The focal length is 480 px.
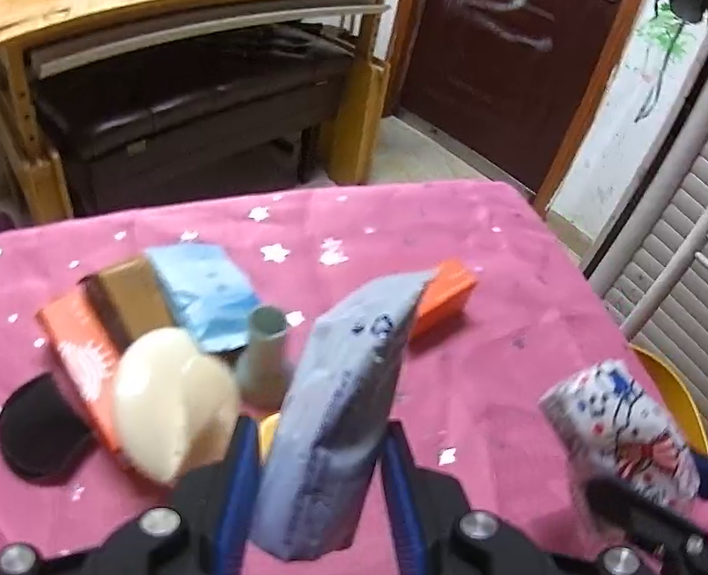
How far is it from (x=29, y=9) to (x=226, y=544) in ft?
3.323

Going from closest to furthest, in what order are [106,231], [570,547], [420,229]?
[570,547] < [106,231] < [420,229]

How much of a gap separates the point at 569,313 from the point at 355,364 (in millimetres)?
254

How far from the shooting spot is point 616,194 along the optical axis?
58.04 inches

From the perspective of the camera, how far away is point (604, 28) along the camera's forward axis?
1270 millimetres

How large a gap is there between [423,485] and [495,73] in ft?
6.162

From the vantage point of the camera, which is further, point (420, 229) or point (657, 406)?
point (420, 229)

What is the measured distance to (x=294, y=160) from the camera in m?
1.693

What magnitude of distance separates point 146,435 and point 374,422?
10.4cm

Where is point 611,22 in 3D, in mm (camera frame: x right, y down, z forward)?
(860, -883, 1237)

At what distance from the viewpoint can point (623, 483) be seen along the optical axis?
14.7 cm

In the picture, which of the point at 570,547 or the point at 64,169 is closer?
the point at 570,547

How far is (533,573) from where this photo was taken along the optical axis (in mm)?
62

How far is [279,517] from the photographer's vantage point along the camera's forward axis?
0.096 meters

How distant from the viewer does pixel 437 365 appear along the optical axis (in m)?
0.258

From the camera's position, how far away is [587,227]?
1626mm

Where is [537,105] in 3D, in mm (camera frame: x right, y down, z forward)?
(685, -680, 1602)

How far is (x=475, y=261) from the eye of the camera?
0.324m

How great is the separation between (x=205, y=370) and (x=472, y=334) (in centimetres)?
16.1

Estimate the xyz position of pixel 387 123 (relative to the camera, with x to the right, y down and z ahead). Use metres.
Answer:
(0.157, -0.731, 2.049)

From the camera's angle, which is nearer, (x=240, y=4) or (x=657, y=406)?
(x=657, y=406)

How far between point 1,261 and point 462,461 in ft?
0.970

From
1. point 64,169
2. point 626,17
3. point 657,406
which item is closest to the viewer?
point 657,406
